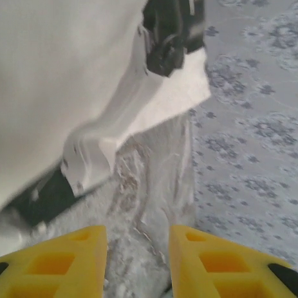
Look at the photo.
Operator: How far forward is the cream-white t-shirt seen at (9,85), measured from the fingertips along where the gripper points?
Options: 6.3 cm | 3.0 cm
Robot: 3.0 cm
Operator: How much do the fingers need to go left or right to get in line with the cream-white t-shirt seen at (9,85)?
Options: 5.1 cm to the right | 5.1 cm to the left
Robot: 5.1 cm to the left
